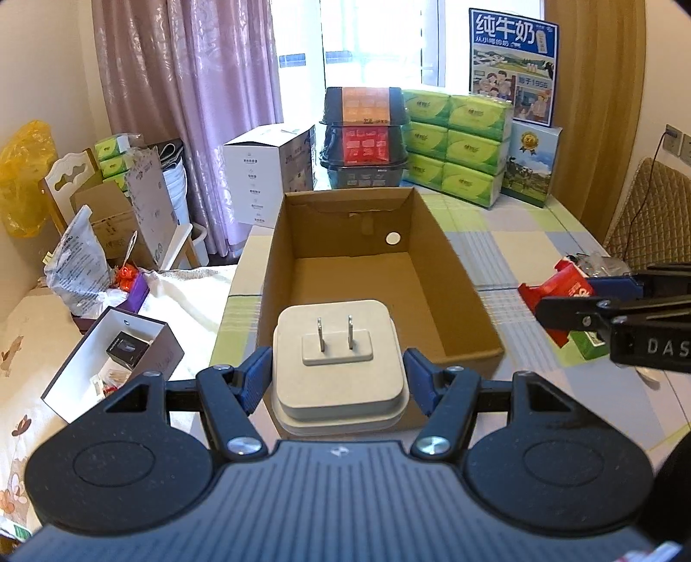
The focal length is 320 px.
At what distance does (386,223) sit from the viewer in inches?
20.86

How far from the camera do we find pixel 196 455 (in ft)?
0.174

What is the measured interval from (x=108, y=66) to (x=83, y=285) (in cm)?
129.8

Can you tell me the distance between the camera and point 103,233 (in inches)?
36.74

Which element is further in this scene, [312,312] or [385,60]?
[385,60]

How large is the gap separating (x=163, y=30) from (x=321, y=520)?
1.827 metres

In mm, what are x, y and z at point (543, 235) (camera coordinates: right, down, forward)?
(455, -86, 607)

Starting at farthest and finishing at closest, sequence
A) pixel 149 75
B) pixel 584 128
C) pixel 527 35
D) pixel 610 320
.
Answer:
pixel 149 75 > pixel 584 128 > pixel 527 35 > pixel 610 320

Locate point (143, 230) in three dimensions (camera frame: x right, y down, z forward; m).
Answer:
(-0.706, -0.161, 1.002)

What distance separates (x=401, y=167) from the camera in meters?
0.697

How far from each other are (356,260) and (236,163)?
30.4 cm

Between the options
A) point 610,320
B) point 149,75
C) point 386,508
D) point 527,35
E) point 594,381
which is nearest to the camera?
point 386,508

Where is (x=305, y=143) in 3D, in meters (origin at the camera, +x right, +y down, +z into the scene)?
(-0.068, -0.270, 0.625)

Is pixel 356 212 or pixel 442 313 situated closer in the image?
pixel 442 313

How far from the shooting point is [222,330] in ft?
1.461

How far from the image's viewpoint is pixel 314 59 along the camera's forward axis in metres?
1.445

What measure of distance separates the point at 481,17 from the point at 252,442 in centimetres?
85.0

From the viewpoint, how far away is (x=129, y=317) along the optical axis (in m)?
0.716

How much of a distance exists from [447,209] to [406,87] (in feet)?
1.028

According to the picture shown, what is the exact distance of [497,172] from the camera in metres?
0.642

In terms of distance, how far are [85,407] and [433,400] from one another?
880mm

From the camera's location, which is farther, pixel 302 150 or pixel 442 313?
pixel 302 150

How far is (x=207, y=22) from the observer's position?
1.095 metres
